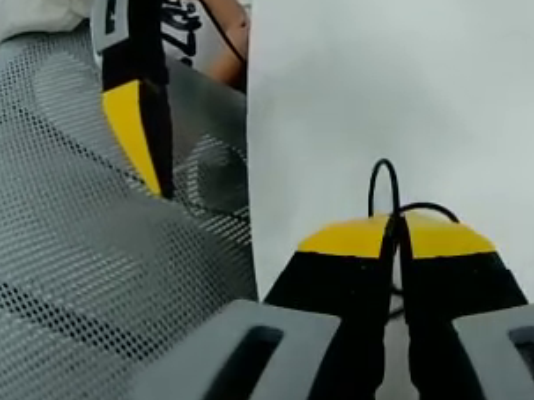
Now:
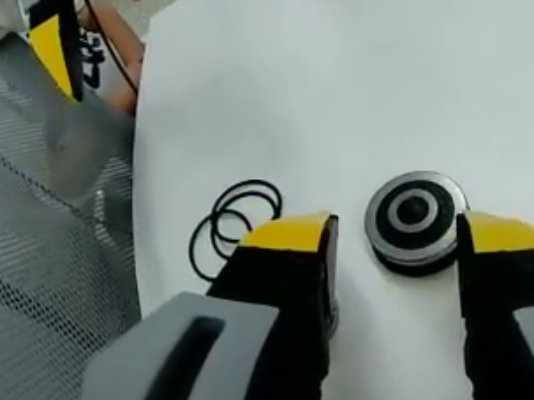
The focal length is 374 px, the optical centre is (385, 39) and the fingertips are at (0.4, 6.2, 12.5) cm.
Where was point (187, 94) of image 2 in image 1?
[299, 70]
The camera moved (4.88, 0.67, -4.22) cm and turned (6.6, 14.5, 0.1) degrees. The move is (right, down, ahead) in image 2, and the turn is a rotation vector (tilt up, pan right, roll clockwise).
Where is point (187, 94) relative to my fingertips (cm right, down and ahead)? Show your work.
Same point in image 1: (299, 70)
Lens distortion: too large to triangulate
Depth by eye ≈ 29.2 cm
Right of the camera ≈ -17.3 cm
Down from the camera ≈ 4.8 cm
From the fingertips = (right, down, depth) - fingertips = (-17.3, 4.8, 29.2) - (0.4, 6.2, 12.5) = (-17.7, -1.4, 16.7) cm
Between the fingers? no
